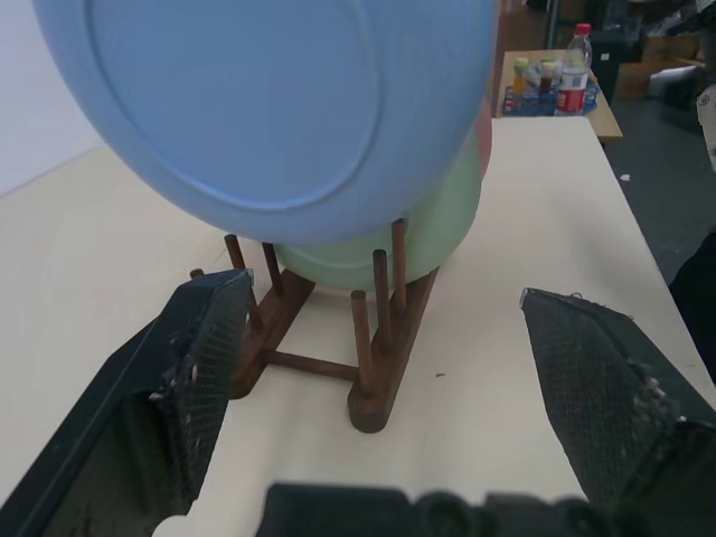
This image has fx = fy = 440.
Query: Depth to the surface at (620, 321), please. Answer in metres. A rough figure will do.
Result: 0.08 m
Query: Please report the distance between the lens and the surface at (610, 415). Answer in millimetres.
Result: 70 mm
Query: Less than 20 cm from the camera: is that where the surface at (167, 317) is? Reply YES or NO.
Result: YES
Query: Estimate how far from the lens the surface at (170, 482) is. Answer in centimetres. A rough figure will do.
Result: 7 cm
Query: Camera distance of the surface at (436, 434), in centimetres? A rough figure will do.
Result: 25 cm
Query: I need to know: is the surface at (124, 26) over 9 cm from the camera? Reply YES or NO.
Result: YES
